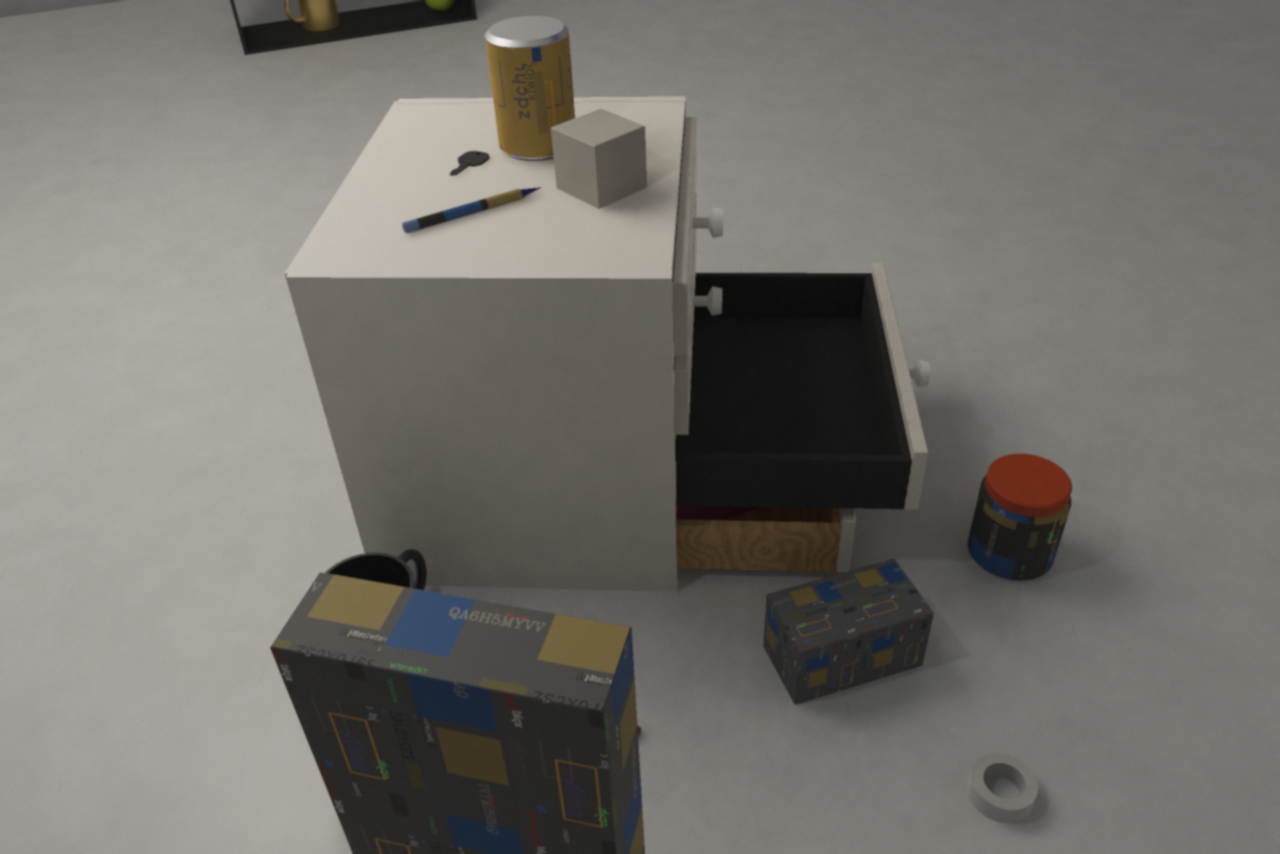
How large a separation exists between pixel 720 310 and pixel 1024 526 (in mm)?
346

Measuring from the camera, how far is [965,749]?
85.9 centimetres

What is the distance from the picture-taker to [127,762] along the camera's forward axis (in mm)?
877

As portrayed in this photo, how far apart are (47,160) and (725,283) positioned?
1.38 m

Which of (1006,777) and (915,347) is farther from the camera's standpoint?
(915,347)

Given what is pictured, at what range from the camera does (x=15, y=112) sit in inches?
80.18

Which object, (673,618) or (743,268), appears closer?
(673,618)

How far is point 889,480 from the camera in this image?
924 mm

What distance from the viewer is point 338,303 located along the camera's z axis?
32.22 inches

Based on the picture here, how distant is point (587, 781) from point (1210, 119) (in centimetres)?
176.2

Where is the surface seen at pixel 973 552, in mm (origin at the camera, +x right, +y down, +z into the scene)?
(326, 123, 1013)

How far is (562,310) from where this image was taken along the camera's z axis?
2.655 feet

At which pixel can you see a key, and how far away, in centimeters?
(470, 161), 95.4 centimeters

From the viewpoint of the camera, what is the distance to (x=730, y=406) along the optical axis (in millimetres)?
1067

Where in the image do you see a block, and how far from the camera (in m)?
(600, 157), 0.852 m

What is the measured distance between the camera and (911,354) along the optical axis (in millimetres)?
1299

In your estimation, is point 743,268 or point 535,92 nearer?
point 535,92

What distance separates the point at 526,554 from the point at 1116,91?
1.56m

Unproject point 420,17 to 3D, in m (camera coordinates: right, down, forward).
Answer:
(-0.506, -0.944, 2.387)
